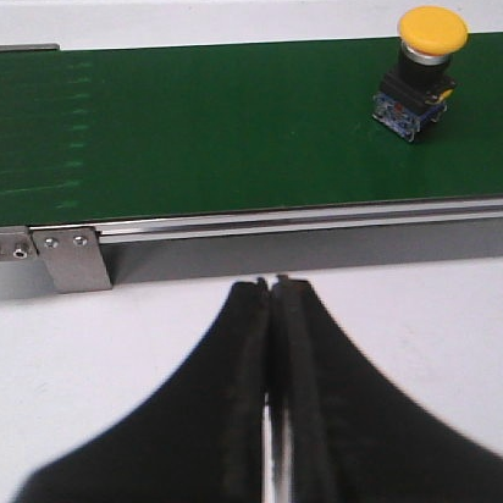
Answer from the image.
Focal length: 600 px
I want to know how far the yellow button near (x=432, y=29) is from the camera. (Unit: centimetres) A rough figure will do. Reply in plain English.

Close to 33 centimetres.

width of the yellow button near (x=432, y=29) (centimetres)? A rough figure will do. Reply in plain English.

4 centimetres wide.

